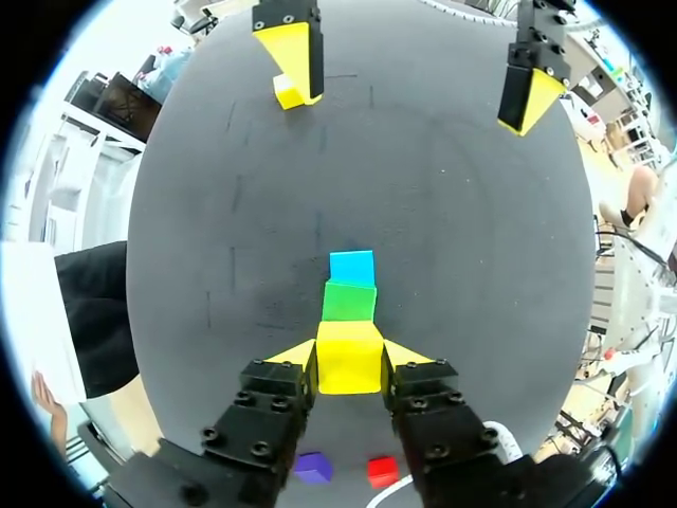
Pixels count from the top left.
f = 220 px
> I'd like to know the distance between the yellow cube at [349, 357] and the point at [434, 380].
46 mm
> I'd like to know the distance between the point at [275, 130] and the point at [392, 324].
219 mm
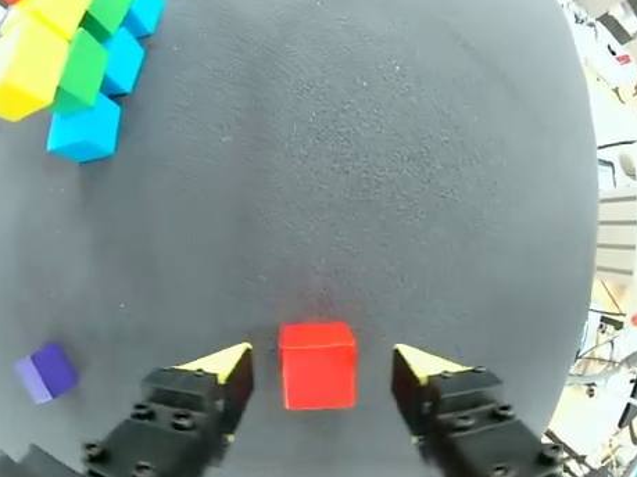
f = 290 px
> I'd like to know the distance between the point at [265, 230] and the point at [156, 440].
100 mm
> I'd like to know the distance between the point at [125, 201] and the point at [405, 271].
150 mm
